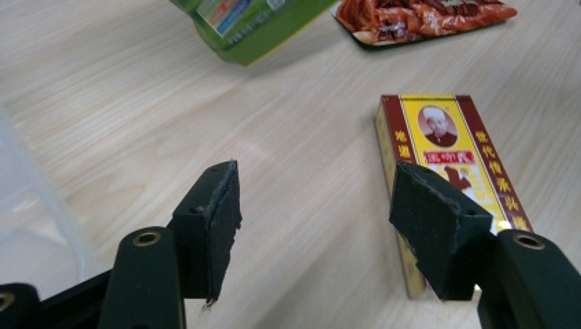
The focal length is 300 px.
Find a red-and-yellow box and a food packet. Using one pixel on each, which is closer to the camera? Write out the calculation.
Red-and-yellow box: pixel (432, 135), depth ≈ 17.3 cm
Food packet: pixel (384, 22), depth ≈ 26.3 cm
Depths: 17.3 < 26.3
Closer: red-and-yellow box
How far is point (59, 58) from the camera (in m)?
0.251
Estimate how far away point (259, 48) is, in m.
0.225
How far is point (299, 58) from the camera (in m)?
0.250
